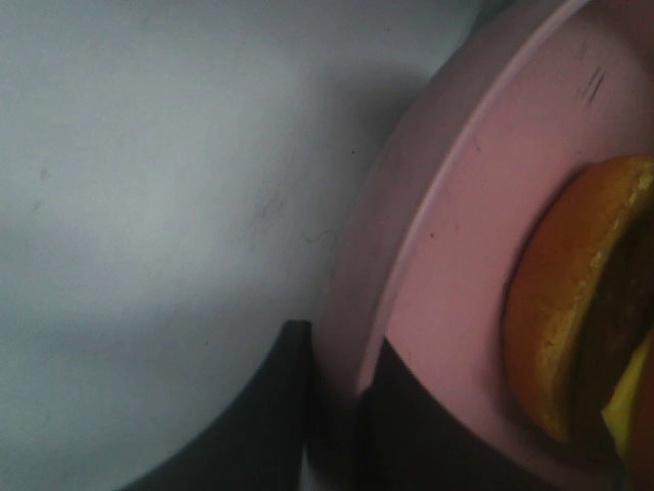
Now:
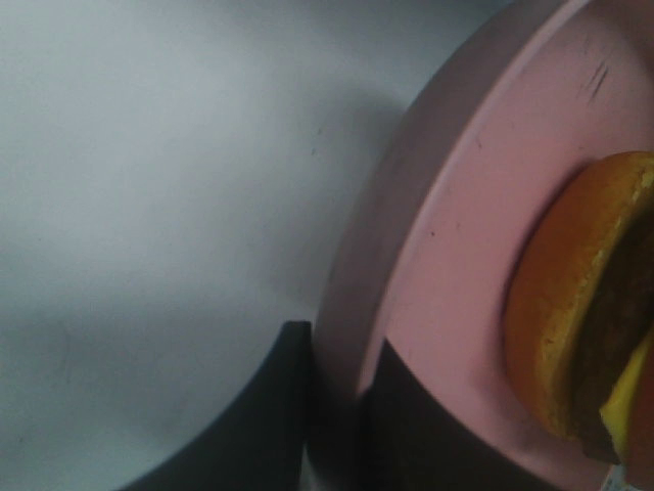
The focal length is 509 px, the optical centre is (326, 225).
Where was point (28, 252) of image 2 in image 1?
out of view
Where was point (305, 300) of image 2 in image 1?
[58, 443]
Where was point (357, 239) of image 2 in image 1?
moved
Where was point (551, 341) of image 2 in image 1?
moved
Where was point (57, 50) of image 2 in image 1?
out of view
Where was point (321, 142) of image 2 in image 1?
[44, 202]
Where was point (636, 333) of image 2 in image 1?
moved
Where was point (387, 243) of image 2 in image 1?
moved
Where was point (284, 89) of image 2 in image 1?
out of view
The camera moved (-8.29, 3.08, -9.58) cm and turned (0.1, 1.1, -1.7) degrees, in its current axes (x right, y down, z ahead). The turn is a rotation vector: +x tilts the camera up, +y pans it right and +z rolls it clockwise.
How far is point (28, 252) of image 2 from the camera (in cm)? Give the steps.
In image 1: out of view, so can't triangulate
Estimated depth ≈ 17.8 cm
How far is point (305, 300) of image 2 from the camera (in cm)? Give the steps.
In image 1: (58, 443)
Lens distortion: small
Corrected for the turn = (58, 443) rotated by (-0.1, -1.1, 1.7) degrees = (39, 438)
Parallax in x = 39 - 305 = -266 px
Pixels from centre = 39 - 326 = -287 px
Depth = (focal length × move right - pixels from centre × move ahead) / parallax = (509 × (-8.29) - (-287) × (-9.58)) / (-266) = (-4219.61 - 2749.46) / (-266) = -6969.07 / (-266) = 26.2 cm
